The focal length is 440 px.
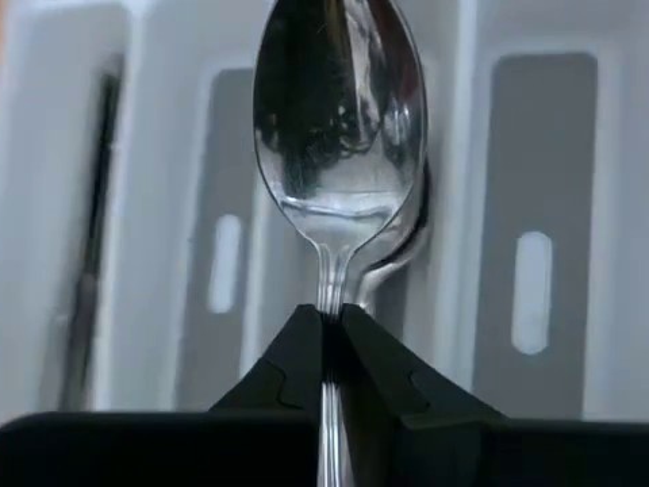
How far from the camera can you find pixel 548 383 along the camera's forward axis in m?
0.151

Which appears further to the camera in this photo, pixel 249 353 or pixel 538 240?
pixel 249 353

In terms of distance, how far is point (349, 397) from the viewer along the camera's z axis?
0.278ft

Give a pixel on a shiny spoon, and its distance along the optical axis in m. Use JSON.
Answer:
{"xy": [341, 108], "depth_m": 0.109}

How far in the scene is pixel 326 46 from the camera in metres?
0.109

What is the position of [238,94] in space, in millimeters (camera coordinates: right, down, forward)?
(-39, -67, 195)

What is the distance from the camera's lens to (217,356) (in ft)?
0.598

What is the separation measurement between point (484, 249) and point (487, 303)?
1.9cm

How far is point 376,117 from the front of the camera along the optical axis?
109mm

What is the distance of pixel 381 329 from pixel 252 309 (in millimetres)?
100

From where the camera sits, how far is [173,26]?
0.558 feet

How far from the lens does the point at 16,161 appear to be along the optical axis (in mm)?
174

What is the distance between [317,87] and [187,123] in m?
0.101

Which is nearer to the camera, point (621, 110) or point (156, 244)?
point (621, 110)

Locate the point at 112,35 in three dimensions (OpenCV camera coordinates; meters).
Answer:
(-0.093, -0.091, 0.183)

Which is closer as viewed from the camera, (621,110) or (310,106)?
(310,106)

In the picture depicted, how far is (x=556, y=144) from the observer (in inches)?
6.30
